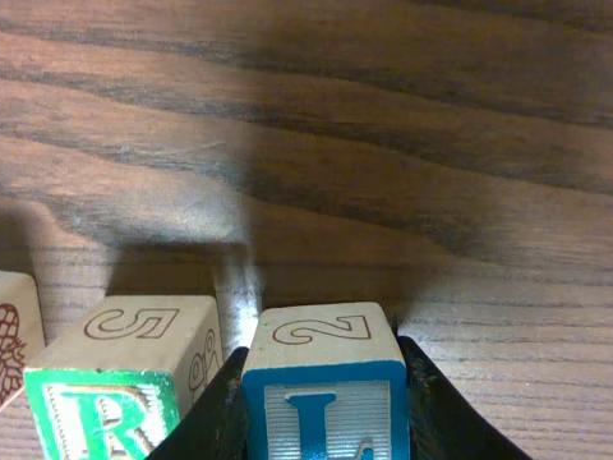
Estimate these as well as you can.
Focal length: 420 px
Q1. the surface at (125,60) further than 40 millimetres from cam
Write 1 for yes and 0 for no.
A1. 1

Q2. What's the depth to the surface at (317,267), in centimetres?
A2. approx. 10.2 centimetres

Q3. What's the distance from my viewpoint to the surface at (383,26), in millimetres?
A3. approx. 85 millimetres

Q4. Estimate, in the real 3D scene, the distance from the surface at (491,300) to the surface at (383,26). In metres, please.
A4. approx. 0.069 metres

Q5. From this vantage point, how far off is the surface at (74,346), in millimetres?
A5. approx. 85 millimetres

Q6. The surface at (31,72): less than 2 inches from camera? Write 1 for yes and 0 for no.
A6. 0

